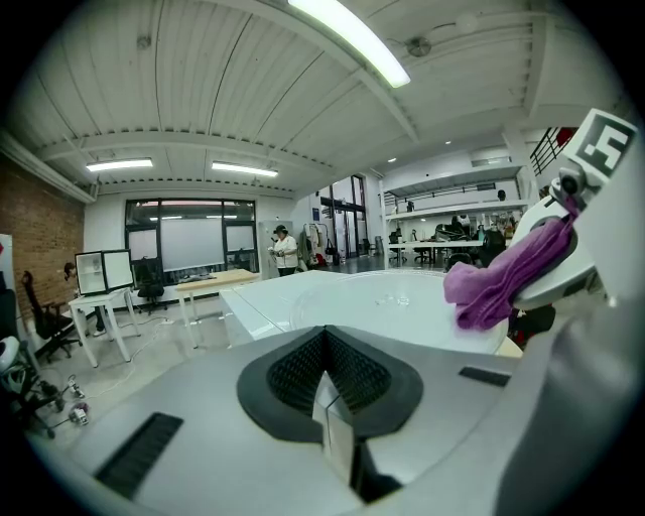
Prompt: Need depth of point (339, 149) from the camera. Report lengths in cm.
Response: 260.3 centimeters

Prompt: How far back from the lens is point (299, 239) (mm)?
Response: 4956 millimeters

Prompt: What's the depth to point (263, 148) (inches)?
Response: 88.1 inches

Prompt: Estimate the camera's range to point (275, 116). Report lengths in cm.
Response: 161.5 centimeters

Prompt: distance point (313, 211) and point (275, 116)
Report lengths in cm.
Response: 371.8 centimeters

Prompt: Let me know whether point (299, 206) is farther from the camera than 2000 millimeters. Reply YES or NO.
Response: YES

